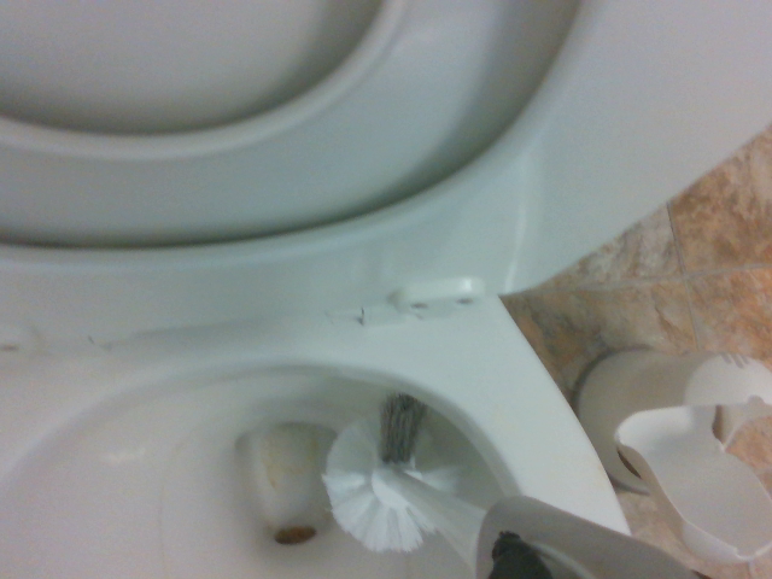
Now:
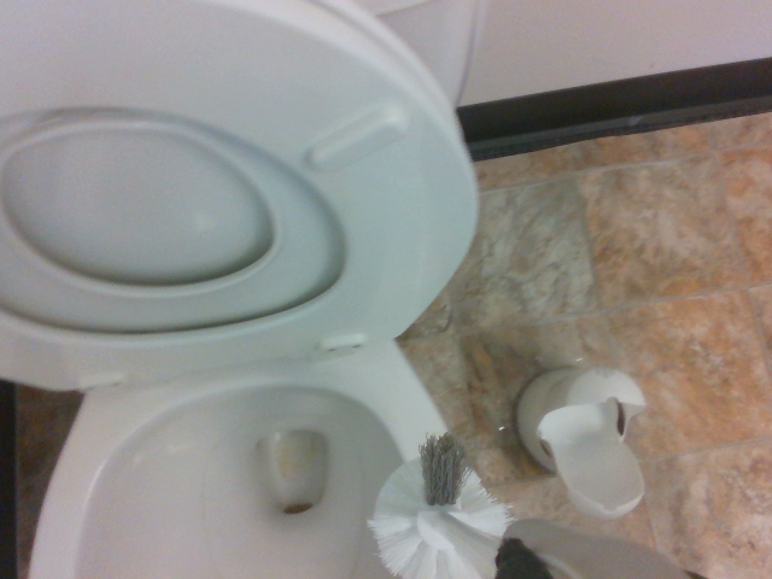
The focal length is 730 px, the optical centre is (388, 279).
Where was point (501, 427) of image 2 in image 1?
hidden
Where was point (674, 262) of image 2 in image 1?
[770, 219]
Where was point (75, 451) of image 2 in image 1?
out of view
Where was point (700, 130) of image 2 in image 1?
out of view
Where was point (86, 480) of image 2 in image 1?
out of view
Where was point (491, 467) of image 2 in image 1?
hidden
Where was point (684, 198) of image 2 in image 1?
out of view
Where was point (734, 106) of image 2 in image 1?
out of view
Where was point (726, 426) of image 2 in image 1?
out of view
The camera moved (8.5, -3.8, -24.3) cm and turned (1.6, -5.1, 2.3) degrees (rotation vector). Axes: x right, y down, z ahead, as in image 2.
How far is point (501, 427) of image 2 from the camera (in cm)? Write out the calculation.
In image 1: hidden, so can't triangulate
Estimated depth ≈ 91.6 cm
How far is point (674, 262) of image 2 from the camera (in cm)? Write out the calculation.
In image 1: (770, 219)
Lens distortion: small
With the camera's turn undone = (770, 219) rotated by (-1.6, 5.1, -2.3) degrees = (854, 219)
Shift in x = 854 − 674 = 180 px
Pixels from centre = 854 − 388 = 466 px
Depth = (focal length × move right − pixels from centre × move ahead) ÷ shift = (730 × 8.5 − 466 × (-24.3)) ÷ 180 = (6205 − (-11323.8)) ÷ 180 = 17528.8 ÷ 180 = 97.4 cm
